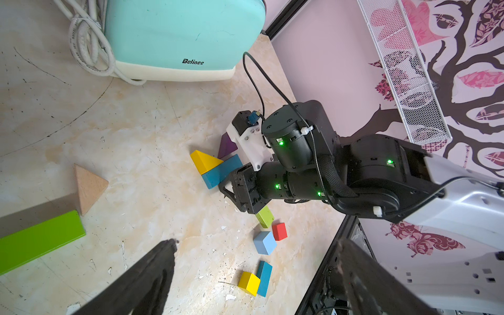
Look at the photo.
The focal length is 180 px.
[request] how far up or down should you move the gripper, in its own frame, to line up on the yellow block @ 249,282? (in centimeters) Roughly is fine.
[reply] 24 down
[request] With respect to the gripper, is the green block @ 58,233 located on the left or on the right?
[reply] left
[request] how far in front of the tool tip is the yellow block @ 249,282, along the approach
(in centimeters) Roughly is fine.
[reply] 11
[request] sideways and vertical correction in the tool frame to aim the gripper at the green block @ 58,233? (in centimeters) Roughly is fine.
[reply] 20 left, 6 down
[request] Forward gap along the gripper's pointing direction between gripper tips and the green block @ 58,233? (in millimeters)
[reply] 62
